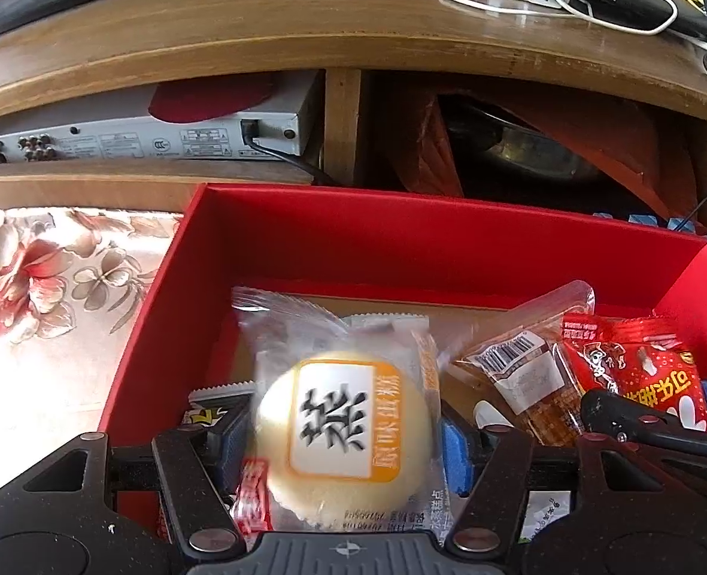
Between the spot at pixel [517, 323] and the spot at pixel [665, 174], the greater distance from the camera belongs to the spot at pixel [665, 174].
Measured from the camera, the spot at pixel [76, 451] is 7.8 cm away.
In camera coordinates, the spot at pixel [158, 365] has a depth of 16.1 cm.
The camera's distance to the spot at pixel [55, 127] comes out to 26.4 cm.
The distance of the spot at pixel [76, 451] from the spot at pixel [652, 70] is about 30.8 cm.
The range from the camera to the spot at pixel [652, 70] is 19.5 cm.
